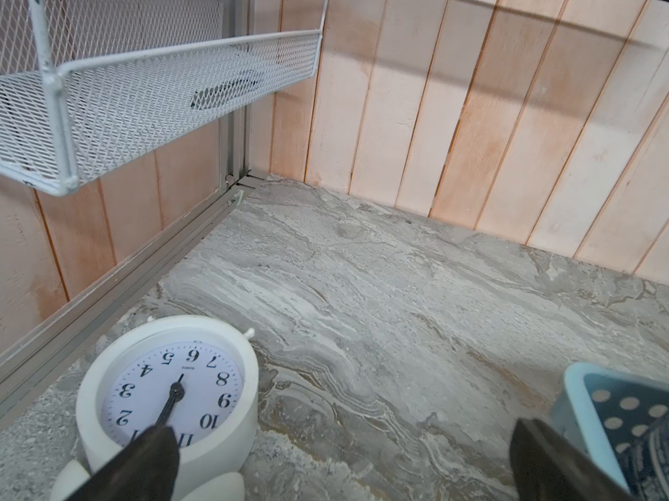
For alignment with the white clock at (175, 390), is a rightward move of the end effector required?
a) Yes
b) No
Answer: b)
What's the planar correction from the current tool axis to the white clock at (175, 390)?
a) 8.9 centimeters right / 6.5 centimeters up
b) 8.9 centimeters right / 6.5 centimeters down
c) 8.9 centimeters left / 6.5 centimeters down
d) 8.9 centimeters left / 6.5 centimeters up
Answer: c)
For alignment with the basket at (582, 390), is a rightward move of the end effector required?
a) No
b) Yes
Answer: b)
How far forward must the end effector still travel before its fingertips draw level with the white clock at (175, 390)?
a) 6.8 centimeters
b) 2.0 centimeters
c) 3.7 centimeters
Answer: a)
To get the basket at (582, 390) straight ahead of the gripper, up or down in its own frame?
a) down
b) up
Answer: a)
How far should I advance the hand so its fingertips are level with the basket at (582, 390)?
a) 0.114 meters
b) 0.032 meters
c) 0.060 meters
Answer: c)
